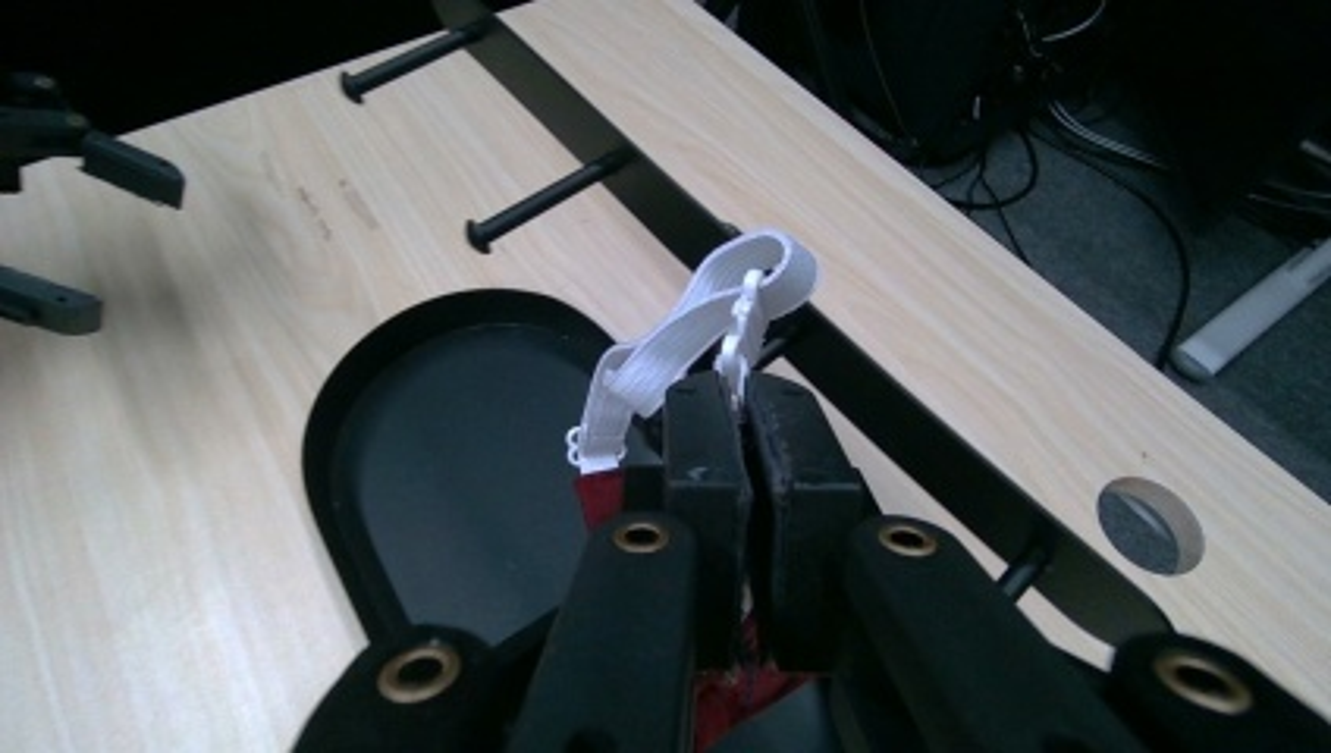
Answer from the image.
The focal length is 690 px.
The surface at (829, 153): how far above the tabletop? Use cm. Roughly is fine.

It's 0 cm up.

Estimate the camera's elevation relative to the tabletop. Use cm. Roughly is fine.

The camera is at 31 cm.

